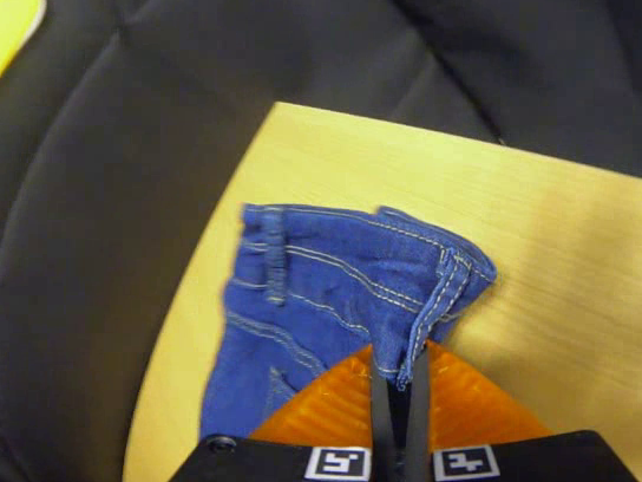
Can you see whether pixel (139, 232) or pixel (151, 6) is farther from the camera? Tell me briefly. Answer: I think pixel (139, 232).
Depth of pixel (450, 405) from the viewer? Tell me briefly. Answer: I'd say 9.8 centimetres.
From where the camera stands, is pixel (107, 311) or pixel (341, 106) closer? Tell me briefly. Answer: Pixel (107, 311).
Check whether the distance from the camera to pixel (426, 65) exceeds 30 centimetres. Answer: yes
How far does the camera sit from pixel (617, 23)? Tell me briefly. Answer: 31.8 centimetres.
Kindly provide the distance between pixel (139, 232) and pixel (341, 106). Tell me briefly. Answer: 33.7 centimetres or so.
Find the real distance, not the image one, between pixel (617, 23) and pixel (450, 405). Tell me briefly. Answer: Approximately 57.7 centimetres.
